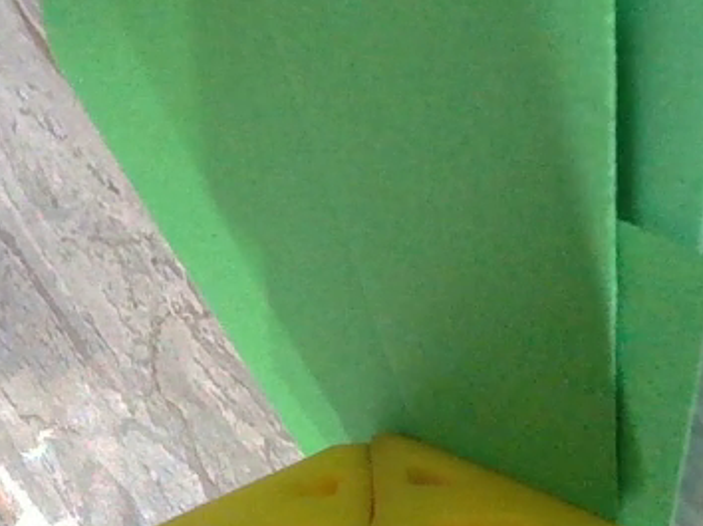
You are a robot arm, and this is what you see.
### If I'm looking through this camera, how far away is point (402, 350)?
0.09 meters.

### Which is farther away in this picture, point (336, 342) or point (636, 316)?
Point (336, 342).

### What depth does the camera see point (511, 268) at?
0.07 meters.

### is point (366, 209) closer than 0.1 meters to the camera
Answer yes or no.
Yes.

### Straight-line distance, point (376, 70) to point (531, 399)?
0.04 meters.

